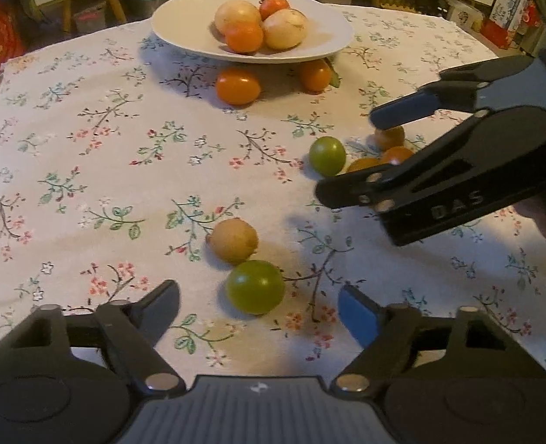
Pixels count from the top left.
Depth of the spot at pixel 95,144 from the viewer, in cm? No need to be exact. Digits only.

22

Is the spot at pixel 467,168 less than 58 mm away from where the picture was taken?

no

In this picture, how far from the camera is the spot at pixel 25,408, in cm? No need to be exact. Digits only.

4

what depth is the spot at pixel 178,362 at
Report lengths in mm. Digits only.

148

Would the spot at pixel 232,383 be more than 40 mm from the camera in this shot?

yes

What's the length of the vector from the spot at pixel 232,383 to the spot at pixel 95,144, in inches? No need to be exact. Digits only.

9

